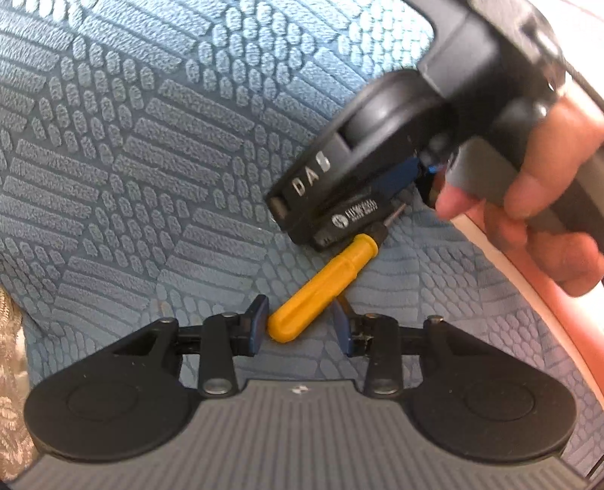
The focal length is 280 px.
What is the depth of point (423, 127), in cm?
9.9
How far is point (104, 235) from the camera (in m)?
0.143
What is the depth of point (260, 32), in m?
0.123
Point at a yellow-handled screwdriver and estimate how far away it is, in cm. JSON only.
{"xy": [288, 322], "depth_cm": 14.5}
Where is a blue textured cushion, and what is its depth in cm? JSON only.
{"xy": [150, 121], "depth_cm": 12.5}
